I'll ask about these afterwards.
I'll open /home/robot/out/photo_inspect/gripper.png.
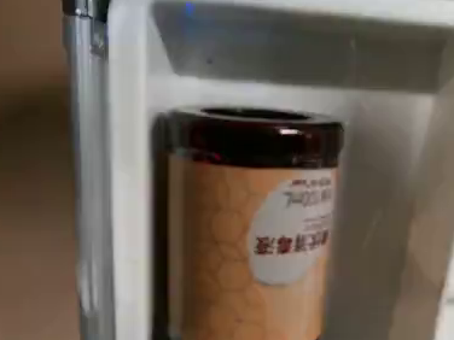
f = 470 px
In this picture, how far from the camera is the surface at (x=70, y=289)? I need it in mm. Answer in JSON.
{"value_mm": 248}
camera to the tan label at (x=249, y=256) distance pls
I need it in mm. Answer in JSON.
{"value_mm": 110}
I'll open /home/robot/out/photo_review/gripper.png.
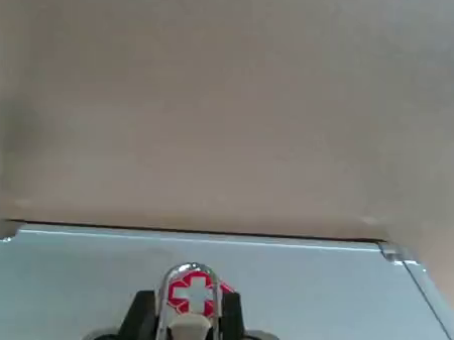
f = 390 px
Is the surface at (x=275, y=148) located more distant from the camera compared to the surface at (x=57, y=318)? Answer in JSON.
{"value": true}
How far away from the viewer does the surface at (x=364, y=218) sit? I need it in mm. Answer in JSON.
{"value_mm": 227}
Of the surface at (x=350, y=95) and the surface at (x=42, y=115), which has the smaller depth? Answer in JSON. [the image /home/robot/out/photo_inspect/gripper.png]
{"value": "surface at (x=350, y=95)"}
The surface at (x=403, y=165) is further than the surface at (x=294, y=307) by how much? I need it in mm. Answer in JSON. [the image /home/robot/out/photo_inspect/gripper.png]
{"value_mm": 28}
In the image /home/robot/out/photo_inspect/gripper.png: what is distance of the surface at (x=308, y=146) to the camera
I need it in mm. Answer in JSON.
{"value_mm": 106}
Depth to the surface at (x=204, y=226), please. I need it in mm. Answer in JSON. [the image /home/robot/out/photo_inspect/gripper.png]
{"value_mm": 112}
